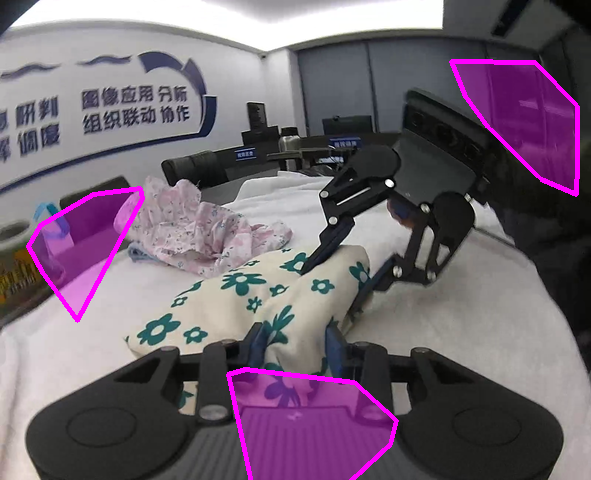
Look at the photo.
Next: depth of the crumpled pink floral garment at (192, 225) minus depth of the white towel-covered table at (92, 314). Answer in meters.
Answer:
That's about 0.110 m.
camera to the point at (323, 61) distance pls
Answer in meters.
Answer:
It's roughly 3.591 m from the lens.
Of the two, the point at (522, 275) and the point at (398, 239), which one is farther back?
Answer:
The point at (398, 239) is farther.
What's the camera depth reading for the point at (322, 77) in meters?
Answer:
Looks like 3.729 m.
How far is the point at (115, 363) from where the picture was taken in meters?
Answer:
Its depth is about 0.202 m.
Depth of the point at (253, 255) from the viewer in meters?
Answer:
I'd estimate 0.359 m.
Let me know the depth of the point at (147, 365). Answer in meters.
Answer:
The camera is 0.083 m from the point at (147, 365).
